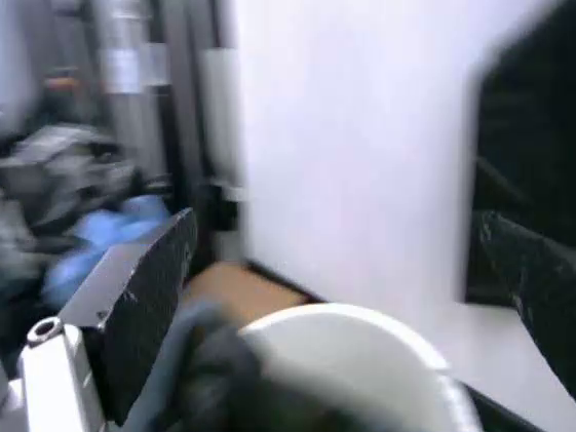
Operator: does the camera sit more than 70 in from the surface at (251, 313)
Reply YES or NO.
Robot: NO
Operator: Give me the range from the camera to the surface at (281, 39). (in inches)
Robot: 25.5 in
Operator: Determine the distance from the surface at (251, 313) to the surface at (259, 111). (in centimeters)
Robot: 34.4 cm
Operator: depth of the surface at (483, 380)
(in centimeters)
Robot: 54.3 cm
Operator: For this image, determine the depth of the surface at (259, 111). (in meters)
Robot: 0.742 m
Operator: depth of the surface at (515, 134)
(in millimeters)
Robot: 390 mm
